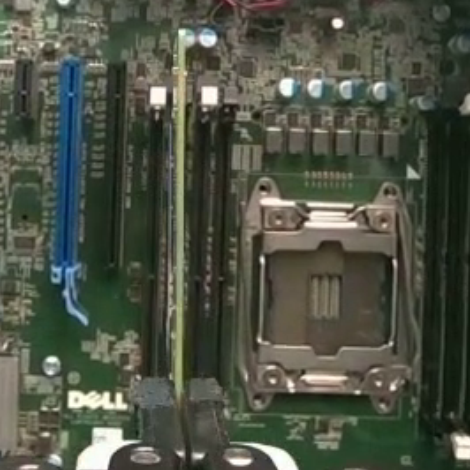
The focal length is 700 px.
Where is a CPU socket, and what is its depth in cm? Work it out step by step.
Position in the image: (324, 329)
Opposite edges: (323, 393), (328, 202)
Apparent size = sqrt((328 - 323)^2 + (393 - 202)^2) = 191 px
Actual size ≈ 8.4 cm
Distance = focal length * actual size / apparent size = 700 * 8.4 / 191 = 30.8 cm
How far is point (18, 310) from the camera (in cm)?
31.2
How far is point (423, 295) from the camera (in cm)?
31.0
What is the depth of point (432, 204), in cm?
31.2
